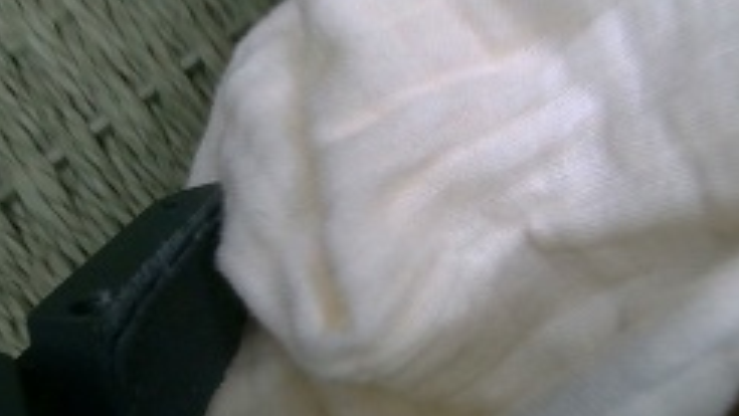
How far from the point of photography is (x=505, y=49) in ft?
0.24

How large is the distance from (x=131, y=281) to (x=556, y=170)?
0.05 meters

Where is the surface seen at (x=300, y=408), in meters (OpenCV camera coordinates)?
(-0.009, 0.025, 0.085)

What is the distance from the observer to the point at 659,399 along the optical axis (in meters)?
0.06

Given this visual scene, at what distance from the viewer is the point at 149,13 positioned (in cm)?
12.8

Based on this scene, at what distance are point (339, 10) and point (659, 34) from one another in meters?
0.04

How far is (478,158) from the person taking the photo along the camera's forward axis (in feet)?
0.24

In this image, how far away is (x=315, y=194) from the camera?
0.08 meters

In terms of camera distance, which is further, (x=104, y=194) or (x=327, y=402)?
(x=104, y=194)

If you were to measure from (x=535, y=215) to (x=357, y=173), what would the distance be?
2.1 cm

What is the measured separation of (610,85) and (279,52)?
0.04m

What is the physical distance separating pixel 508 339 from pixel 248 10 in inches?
3.30

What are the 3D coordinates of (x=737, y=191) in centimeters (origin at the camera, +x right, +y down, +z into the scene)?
(3.8, -0.2, 6.5)

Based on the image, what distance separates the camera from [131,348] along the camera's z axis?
0.229ft

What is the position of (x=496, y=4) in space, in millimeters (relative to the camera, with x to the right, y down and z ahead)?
(15, -24, 75)

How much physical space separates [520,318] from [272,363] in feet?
0.11

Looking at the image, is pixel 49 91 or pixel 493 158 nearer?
pixel 493 158

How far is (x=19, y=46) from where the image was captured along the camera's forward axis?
5.18 inches

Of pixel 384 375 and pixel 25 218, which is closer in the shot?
pixel 384 375

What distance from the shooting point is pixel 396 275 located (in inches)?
2.95

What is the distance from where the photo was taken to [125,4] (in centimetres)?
12.9
